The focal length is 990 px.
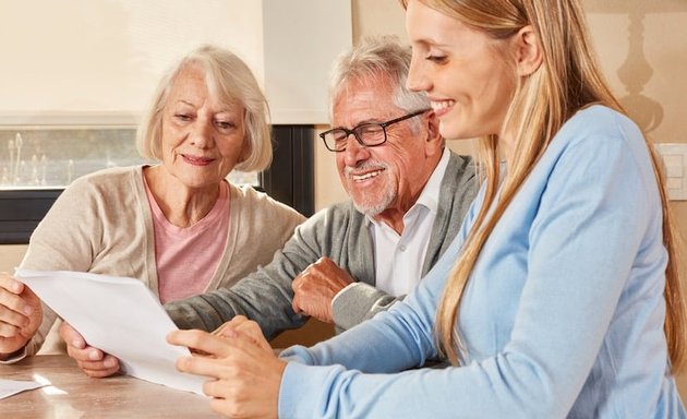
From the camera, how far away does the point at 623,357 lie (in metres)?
1.09

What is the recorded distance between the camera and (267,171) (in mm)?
2471

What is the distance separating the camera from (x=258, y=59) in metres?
2.41

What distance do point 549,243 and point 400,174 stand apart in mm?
946

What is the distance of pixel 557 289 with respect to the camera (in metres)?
1.01

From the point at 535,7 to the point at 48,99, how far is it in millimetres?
1558

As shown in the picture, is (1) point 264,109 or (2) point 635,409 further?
(1) point 264,109

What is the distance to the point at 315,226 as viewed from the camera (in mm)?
2092

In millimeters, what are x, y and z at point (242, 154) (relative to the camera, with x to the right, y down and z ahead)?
(-230, -126, 2246)

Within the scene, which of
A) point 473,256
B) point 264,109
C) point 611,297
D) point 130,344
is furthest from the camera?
point 264,109

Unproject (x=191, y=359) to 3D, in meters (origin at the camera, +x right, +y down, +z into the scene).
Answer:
(-0.19, 0.19, 1.23)

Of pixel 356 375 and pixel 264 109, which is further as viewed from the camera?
pixel 264 109

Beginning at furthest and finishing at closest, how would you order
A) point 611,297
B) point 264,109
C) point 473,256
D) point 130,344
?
point 264,109 > point 130,344 > point 473,256 > point 611,297

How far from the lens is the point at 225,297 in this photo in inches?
78.3

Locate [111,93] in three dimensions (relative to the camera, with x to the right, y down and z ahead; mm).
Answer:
(-569, -285, 2420)

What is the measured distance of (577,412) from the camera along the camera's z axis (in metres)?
1.11

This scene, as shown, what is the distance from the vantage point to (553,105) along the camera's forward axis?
1142mm

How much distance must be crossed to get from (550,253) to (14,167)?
69.3 inches

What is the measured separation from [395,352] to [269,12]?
4.01 feet

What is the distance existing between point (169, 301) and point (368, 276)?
46cm

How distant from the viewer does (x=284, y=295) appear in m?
2.05

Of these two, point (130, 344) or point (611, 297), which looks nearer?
point (611, 297)

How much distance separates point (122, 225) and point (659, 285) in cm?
132
